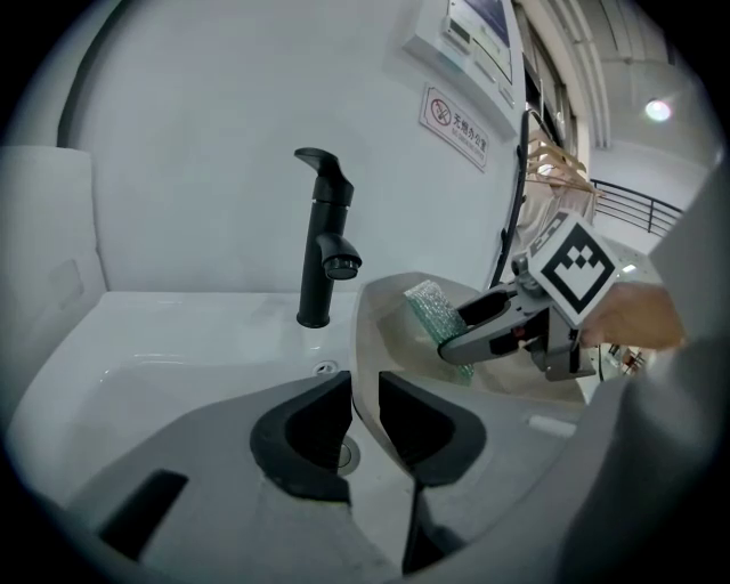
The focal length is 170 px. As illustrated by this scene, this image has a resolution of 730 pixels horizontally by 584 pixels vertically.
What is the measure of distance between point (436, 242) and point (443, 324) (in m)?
0.27

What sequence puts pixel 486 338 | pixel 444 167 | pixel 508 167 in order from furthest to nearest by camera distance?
pixel 508 167
pixel 444 167
pixel 486 338

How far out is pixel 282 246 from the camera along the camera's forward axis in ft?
0.85

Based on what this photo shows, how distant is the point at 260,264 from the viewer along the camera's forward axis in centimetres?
25.4

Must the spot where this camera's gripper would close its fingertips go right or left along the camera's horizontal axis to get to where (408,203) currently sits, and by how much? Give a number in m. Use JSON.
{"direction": "right", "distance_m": 0.081}

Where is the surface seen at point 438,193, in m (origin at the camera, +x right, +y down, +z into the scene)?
(0.164, -0.213, 0.340)

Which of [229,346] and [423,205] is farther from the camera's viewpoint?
[423,205]

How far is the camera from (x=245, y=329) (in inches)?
7.26

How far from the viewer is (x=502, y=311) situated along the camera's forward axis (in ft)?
0.47

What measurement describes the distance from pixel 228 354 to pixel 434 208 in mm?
438

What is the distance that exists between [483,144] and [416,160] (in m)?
0.27

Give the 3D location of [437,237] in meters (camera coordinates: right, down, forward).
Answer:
(0.172, -0.120, 0.383)

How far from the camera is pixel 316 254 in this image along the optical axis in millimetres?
182

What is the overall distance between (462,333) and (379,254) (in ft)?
0.73

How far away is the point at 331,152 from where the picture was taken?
232mm

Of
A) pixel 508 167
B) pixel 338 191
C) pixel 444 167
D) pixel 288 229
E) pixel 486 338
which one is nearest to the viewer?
pixel 486 338

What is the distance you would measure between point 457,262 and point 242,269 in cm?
50.2

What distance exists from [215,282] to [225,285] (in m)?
0.02

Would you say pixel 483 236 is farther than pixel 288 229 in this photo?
Yes

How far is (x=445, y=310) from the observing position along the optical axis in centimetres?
19.4

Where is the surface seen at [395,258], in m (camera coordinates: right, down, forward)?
(0.064, -0.064, 0.357)

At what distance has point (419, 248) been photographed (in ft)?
1.22

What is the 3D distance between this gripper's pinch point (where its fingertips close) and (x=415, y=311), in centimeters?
9.2

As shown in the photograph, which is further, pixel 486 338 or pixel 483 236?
pixel 483 236

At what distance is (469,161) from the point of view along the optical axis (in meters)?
0.34

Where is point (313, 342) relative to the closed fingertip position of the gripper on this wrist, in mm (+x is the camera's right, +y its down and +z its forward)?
(-72, 14, 93)
